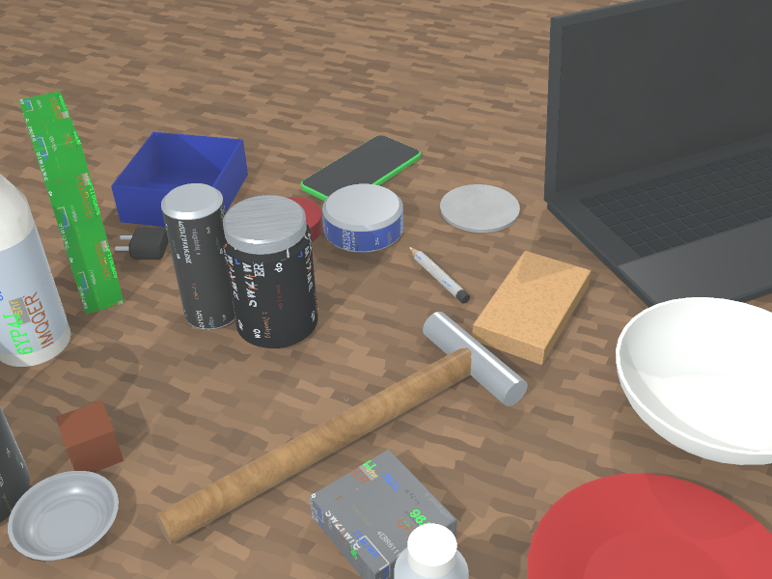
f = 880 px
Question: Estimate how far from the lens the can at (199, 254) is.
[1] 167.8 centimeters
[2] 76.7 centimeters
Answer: 2

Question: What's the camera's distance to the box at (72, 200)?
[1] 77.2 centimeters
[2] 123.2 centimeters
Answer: 1

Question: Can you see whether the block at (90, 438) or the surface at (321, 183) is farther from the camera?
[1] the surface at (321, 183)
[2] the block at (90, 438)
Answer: 1

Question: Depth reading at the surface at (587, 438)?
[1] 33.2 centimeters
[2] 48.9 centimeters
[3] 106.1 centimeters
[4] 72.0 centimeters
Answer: 4

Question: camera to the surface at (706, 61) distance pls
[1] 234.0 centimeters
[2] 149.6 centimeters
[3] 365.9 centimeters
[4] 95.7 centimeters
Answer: 4

